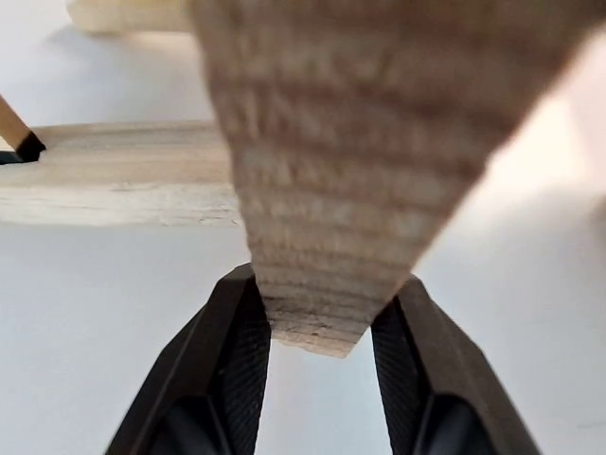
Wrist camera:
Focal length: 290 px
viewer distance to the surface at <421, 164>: 4.0 centimeters
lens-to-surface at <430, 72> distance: 3.3 centimeters
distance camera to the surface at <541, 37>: 3.0 centimeters
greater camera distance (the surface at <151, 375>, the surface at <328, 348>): the surface at <328, 348>
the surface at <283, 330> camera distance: 8.5 centimeters
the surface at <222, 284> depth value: 7.0 centimeters
